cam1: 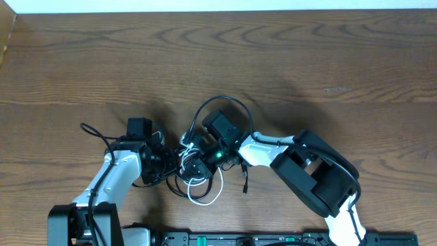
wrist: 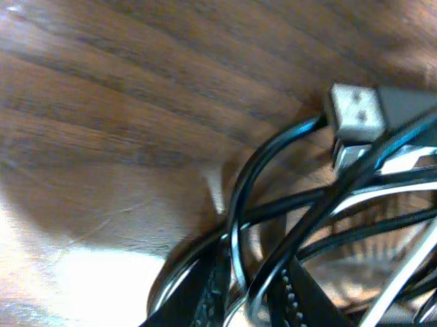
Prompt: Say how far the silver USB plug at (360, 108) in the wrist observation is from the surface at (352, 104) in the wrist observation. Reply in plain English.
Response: Roughly 0.2 cm.

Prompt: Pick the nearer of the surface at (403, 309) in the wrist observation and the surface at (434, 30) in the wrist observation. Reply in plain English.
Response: The surface at (434, 30) in the wrist observation.

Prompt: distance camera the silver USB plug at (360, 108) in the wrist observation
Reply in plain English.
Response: The camera is 6.9 cm from the silver USB plug at (360, 108) in the wrist observation.

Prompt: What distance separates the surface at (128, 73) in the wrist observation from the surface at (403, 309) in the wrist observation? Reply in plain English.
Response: Best guess: 16.1 cm.

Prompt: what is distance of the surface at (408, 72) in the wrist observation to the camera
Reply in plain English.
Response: Somewhere near 7.9 cm.

